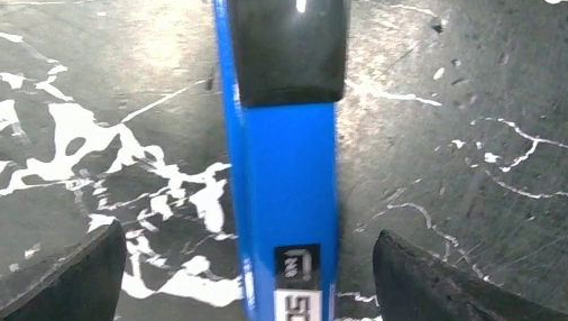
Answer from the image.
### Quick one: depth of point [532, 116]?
about 0.176 meters

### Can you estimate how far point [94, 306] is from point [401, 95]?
about 0.117 meters

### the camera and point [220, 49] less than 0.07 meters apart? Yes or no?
no

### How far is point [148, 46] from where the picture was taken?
about 0.157 meters

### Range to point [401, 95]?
about 0.169 meters

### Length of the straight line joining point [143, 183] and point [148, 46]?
about 0.046 meters

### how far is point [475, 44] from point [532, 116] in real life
about 0.034 meters

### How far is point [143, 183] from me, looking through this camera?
about 0.165 meters

